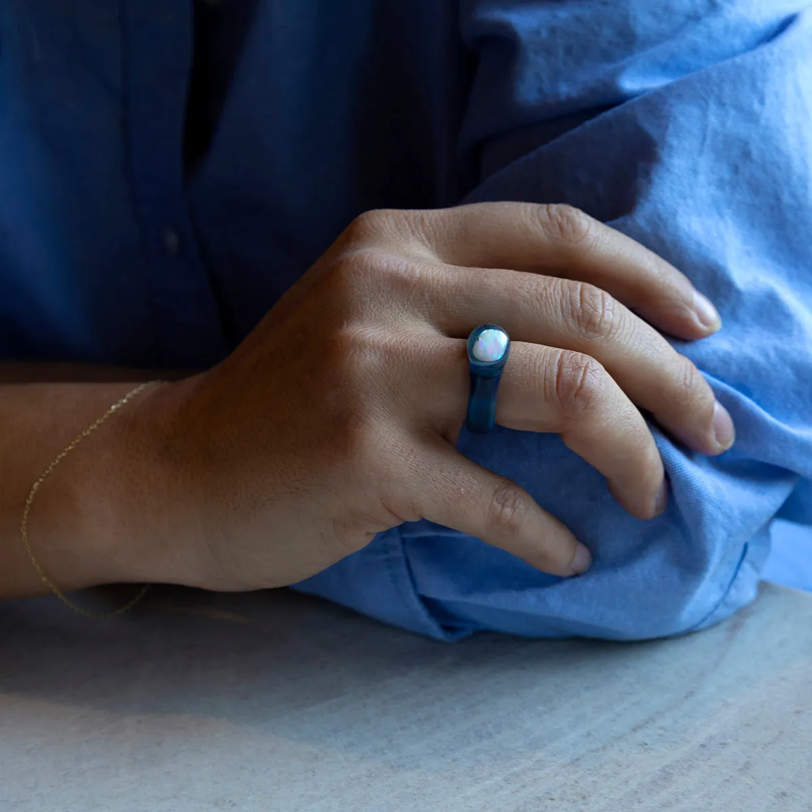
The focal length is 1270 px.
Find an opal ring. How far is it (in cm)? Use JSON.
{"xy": [484, 374], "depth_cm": 27.5}
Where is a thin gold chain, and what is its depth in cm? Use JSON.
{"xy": [37, 488], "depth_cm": 31.7}
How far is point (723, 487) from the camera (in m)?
0.29
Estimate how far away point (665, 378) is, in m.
0.28
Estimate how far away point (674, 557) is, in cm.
29.6
